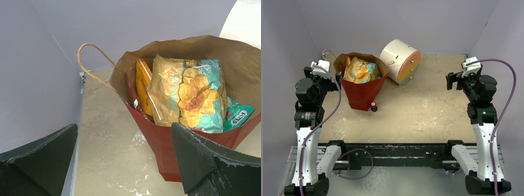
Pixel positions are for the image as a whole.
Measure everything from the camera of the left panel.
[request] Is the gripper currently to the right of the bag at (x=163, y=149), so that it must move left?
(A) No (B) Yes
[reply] A
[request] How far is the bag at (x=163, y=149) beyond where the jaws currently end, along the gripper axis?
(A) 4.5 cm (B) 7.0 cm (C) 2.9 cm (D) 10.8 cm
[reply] A
